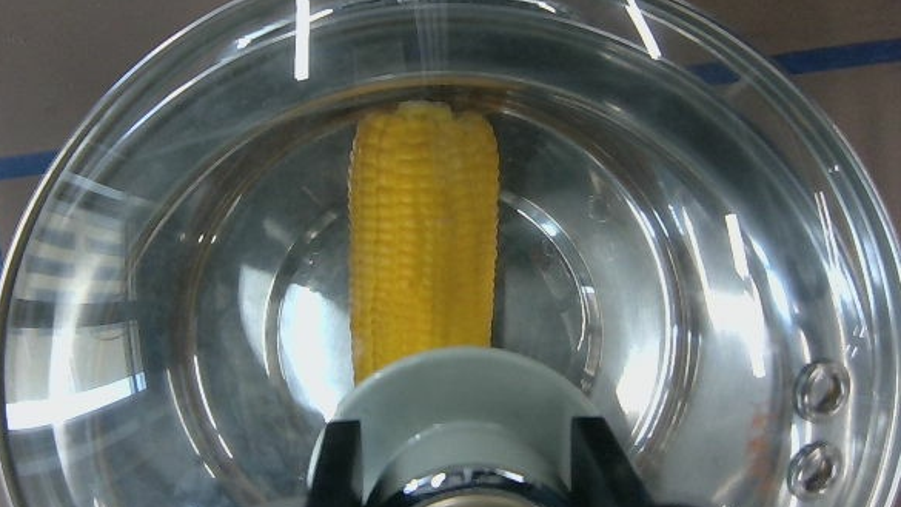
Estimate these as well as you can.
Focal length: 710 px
### Robot, how far forward along the gripper's axis is the corn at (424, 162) from your fingertips?
[a] 0.9 centimeters
[b] 1.8 centimeters
[c] 7.1 centimeters
[d] 3.5 centimeters
[c] 7.1 centimeters

### Robot, how far forward along the gripper's axis is the lid from your fingertips?
[a] 16.5 centimeters
[b] 6.8 centimeters
[c] 25.8 centimeters
[d] 10.6 centimeters
[d] 10.6 centimeters

### The lid: lateral and vertical shift needed to align the TCP?
[a] 8.7 centimeters right, then 0.6 centimeters up
[b] 8.7 centimeters left, then 0.6 centimeters up
[b] 8.7 centimeters left, then 0.6 centimeters up

### Is the corn within 4 centimeters of the gripper's line of approach?
[a] Yes
[b] No
[b] No

